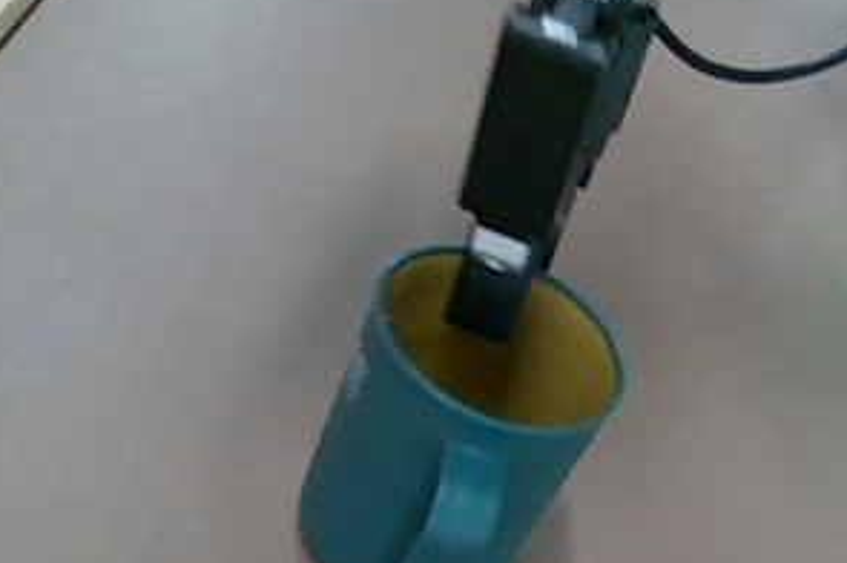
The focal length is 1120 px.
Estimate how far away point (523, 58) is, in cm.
27.8
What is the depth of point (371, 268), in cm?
48.8
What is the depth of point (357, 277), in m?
0.479
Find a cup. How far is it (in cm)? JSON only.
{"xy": [457, 429], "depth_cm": 29.8}
